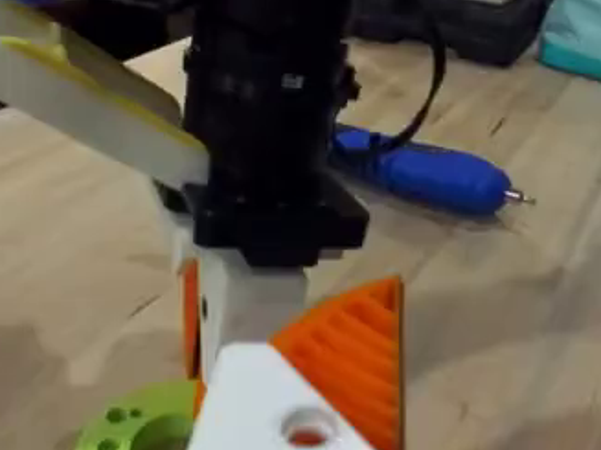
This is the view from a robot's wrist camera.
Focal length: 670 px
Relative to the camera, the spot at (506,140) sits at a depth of 64 cm.
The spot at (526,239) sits 49 cm from the camera.
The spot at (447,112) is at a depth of 69 cm.
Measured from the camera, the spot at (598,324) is 41 cm away.
